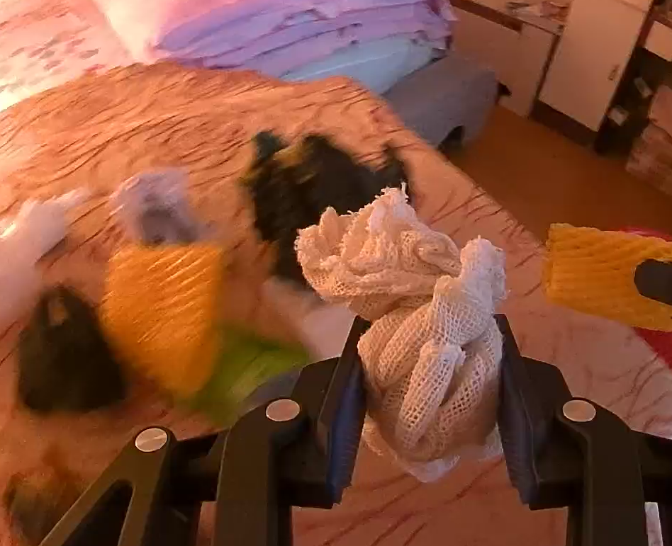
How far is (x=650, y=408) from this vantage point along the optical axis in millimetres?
201

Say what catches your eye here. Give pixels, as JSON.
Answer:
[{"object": "crumpled white foam net", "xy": [419, 319]}]

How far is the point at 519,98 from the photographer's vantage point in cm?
156.5

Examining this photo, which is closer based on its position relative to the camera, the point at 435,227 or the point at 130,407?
the point at 130,407

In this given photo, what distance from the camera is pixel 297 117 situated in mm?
375

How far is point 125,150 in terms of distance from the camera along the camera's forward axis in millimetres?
329

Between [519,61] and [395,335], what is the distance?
5.752ft

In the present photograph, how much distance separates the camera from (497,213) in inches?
12.03

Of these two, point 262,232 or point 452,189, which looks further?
point 452,189

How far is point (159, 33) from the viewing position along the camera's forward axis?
64.7 centimetres

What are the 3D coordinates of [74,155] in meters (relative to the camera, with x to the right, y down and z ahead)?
(-0.232, -0.091, 0.321)

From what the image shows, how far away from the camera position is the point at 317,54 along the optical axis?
854 mm

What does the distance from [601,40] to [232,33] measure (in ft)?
4.188

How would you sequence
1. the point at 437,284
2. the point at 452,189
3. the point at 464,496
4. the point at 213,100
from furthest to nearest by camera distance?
the point at 213,100
the point at 452,189
the point at 464,496
the point at 437,284

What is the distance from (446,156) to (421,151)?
1.088 meters

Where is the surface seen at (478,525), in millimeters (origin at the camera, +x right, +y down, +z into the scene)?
(58, 118, 168)

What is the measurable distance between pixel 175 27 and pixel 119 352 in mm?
676

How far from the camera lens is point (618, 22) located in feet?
3.550
